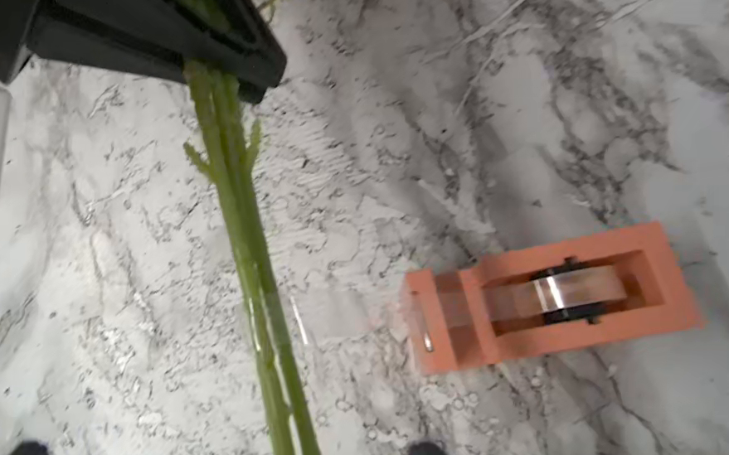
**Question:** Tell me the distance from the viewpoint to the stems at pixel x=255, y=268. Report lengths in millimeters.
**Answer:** 168 mm

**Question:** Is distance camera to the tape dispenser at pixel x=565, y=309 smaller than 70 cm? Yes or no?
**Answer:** yes

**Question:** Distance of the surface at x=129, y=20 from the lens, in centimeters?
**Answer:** 14.5 cm

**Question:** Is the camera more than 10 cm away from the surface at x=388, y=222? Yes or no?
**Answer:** yes

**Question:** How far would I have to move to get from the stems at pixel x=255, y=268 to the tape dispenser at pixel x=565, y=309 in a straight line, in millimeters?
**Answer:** 165 mm

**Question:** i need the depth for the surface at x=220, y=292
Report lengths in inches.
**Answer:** 13.2 in

